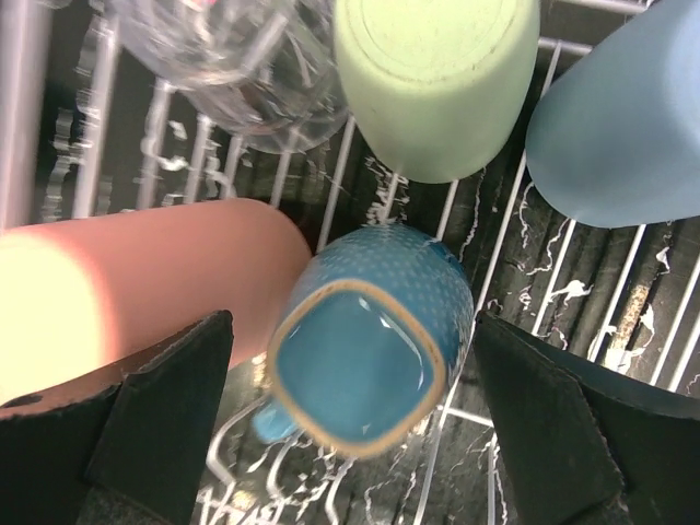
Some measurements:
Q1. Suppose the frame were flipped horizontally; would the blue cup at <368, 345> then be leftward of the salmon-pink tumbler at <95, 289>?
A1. yes

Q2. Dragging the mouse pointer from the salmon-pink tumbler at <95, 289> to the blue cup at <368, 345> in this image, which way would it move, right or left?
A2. right

